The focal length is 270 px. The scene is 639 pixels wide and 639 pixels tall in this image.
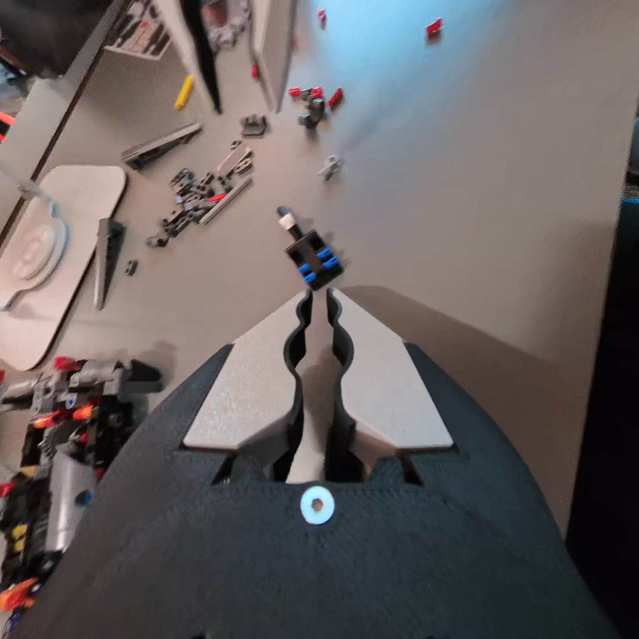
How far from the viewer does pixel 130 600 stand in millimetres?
39

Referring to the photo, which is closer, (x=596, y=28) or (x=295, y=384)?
(x=295, y=384)

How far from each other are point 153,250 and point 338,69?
0.710ft

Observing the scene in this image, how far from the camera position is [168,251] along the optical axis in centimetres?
23.2

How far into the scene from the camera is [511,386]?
0.416 feet

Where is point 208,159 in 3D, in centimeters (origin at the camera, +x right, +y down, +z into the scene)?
(-10.1, -14.6, 24.4)

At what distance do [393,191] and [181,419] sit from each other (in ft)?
0.565

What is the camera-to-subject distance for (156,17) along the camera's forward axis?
1.153 feet

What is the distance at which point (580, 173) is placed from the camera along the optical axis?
0.139m

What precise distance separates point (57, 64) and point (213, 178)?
433 mm

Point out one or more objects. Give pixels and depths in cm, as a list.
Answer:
- pale grey desk [449, 173]: 16.3 cm

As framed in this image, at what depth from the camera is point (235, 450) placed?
2.45 inches

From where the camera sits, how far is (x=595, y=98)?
5.73 inches

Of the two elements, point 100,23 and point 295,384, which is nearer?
point 295,384

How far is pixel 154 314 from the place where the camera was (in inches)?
8.59

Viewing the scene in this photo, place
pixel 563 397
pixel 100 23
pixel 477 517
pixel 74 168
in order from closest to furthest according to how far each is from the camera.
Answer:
pixel 477 517, pixel 563 397, pixel 74 168, pixel 100 23

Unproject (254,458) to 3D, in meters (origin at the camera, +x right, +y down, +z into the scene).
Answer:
(-0.016, 0.034, 0.066)

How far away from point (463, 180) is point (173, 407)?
0.186m
